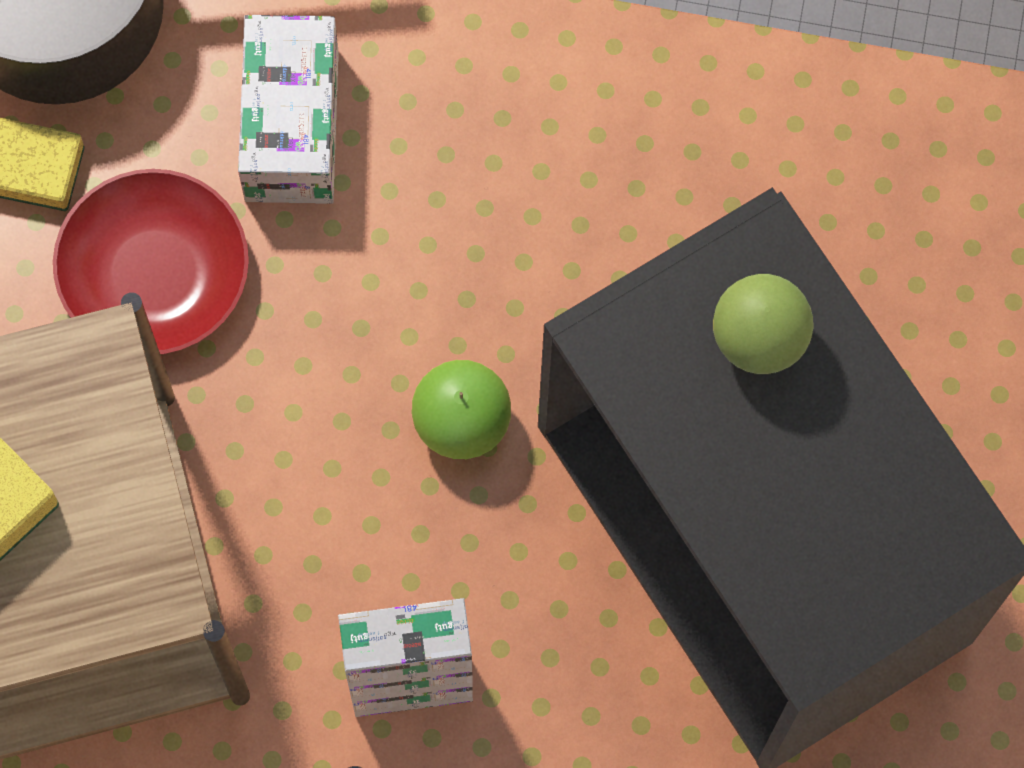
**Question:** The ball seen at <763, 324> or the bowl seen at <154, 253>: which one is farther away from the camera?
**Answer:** The bowl

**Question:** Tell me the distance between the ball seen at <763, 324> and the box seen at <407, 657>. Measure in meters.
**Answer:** 0.34 metres

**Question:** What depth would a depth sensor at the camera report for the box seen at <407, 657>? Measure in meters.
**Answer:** 2.20 metres

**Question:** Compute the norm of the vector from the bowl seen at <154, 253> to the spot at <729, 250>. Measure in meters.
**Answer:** 0.50 metres

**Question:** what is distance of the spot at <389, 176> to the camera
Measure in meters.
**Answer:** 2.49 metres

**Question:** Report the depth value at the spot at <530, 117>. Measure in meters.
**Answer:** 2.50 metres

